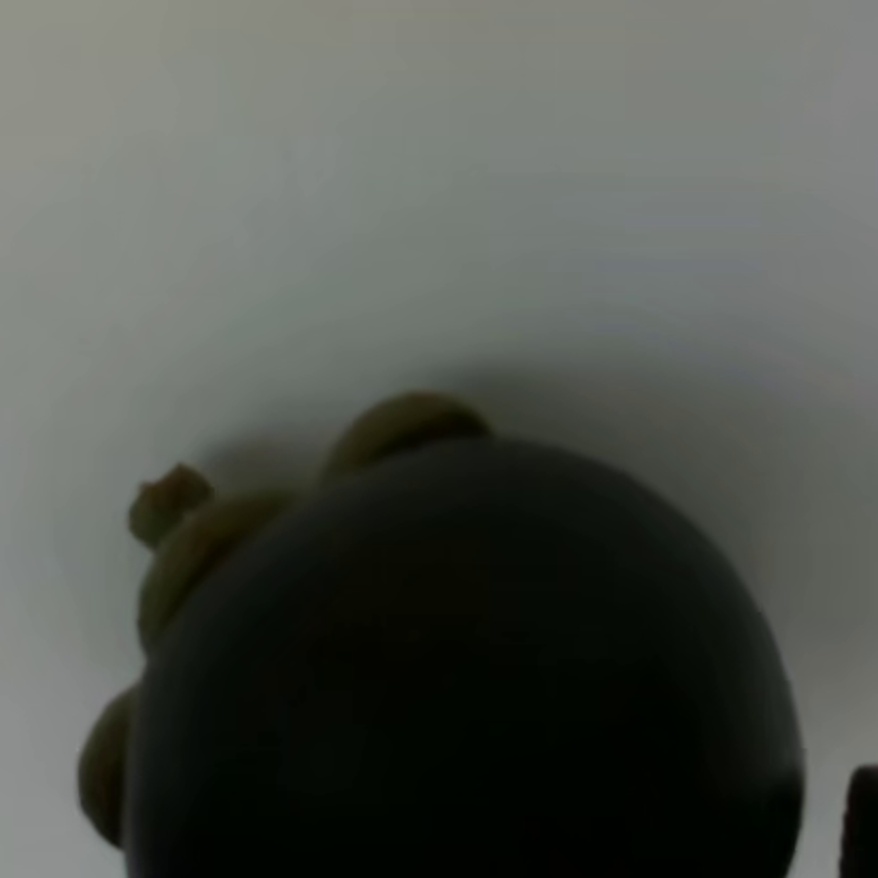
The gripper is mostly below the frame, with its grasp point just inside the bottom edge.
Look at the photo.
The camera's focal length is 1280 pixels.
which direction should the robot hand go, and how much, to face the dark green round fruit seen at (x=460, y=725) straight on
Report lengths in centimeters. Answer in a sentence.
Aiming the tool tip at the dark green round fruit seen at (x=460, y=725) without moving forward requires 0.4 centimetres to the right and 1.6 centimetres up.

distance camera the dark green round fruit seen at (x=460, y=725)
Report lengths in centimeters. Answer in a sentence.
In this image, the depth of the dark green round fruit seen at (x=460, y=725) is roughly 10.8 centimetres.

